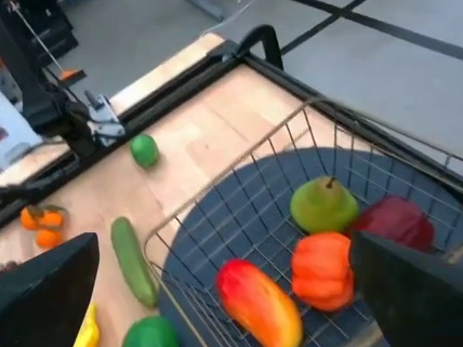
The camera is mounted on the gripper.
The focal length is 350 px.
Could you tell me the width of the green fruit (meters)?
Just about 0.069 metres.
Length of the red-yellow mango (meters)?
Around 0.115 metres, longest side.
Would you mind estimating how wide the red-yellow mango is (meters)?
Best guess: 0.057 metres.
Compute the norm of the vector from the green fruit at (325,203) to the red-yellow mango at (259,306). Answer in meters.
Around 0.133 metres, point to point.
